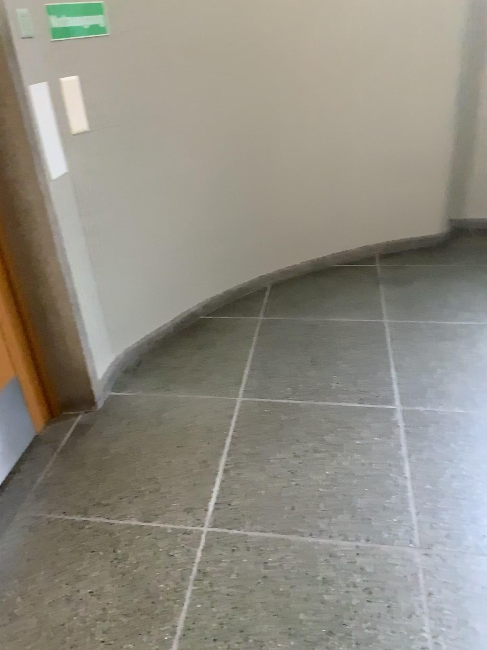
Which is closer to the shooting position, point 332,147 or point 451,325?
point 451,325

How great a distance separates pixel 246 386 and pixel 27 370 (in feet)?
3.05

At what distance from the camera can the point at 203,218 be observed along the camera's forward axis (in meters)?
2.90

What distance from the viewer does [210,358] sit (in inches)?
105

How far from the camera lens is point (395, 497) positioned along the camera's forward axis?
1834mm

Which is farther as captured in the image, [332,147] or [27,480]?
[332,147]

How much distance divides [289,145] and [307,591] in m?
2.34

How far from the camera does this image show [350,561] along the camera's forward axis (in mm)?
1634

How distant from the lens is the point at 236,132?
2.85m

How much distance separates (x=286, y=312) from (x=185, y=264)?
2.06 feet

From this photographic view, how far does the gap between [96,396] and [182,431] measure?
455 millimetres

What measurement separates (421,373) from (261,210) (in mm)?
1326

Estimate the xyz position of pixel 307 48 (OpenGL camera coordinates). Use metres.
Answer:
(0.35, 1.44, -2.88)

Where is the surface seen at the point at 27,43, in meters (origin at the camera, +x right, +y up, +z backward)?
(-0.75, 0.96, -1.88)

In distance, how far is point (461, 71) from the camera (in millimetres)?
3447

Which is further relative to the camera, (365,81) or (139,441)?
(365,81)

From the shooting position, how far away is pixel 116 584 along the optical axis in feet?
5.31

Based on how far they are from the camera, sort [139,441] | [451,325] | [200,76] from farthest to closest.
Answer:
1. [451,325]
2. [200,76]
3. [139,441]

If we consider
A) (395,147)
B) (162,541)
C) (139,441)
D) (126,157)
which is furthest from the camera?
(395,147)

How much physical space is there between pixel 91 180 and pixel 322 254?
5.59 ft

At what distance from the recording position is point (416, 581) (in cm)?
156

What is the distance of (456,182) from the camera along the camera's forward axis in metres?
3.78

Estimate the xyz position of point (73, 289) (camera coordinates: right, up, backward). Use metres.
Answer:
(-0.67, 0.11, -2.14)
